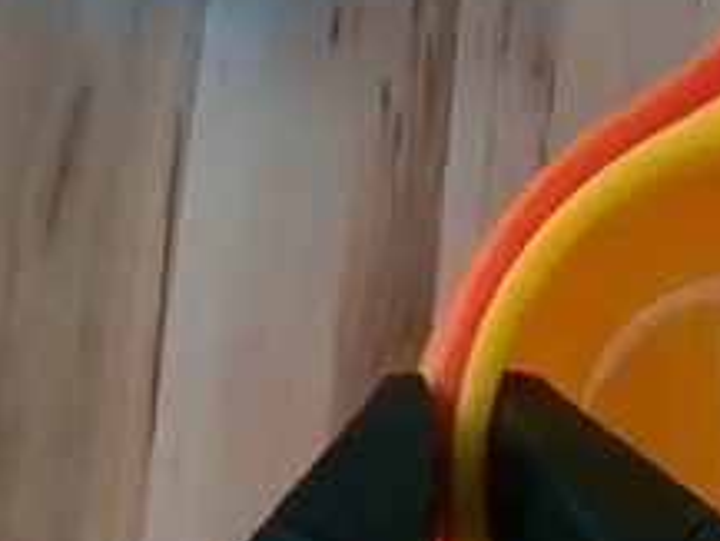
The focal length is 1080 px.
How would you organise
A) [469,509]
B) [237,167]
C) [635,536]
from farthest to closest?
1. [237,167]
2. [469,509]
3. [635,536]

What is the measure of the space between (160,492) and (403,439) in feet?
0.312

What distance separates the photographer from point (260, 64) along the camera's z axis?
18.6cm

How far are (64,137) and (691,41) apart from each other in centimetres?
11.6

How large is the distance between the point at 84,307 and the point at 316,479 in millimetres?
104

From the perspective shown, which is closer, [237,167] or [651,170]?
[651,170]

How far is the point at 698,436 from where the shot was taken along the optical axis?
123 mm

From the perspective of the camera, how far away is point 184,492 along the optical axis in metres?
0.175

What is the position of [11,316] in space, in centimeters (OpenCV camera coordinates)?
(-5.6, 0.7, 17.4)

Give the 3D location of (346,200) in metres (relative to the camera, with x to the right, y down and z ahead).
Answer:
(-0.002, -0.012, 0.185)

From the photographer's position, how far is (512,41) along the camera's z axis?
0.194 metres

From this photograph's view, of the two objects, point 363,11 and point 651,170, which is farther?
point 363,11

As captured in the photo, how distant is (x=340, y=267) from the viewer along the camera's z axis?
0.602ft

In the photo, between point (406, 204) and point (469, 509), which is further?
point (406, 204)

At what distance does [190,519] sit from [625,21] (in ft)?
0.387

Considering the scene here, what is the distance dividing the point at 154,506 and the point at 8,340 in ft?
0.116

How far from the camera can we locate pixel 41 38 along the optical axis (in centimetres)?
18.0

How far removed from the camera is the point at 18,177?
0.579 feet

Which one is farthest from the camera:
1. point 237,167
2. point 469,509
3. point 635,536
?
point 237,167

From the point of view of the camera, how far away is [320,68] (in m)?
0.187

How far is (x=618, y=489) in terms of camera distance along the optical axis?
3.10 inches

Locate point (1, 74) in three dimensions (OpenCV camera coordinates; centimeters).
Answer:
(-6.0, -3.3, 17.8)

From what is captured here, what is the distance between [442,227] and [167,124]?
50 mm
